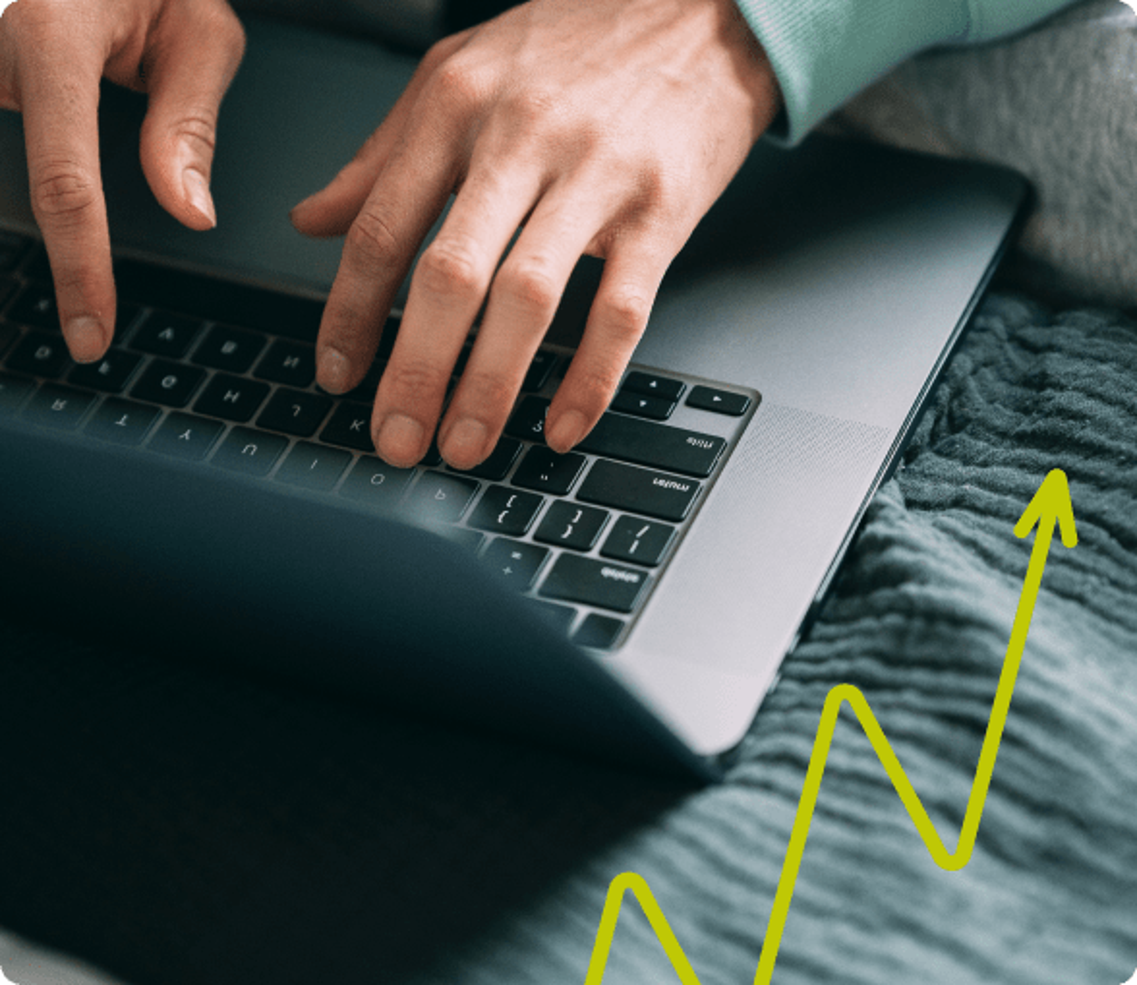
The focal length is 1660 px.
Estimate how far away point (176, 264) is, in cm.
50.2
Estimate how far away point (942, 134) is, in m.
0.524
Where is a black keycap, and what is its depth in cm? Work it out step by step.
Location: (654, 446)
Edges: (586, 436), (718, 455)
Size in pixels = √((718 − 586)² + (455 − 436)²) = 133 px
Real size ≈ 3.5 cm
Distance from the camera = focal length × real size / size in pixels = 1660 × 3.5 / 133 = 43.7 cm
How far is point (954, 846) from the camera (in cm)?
35.6
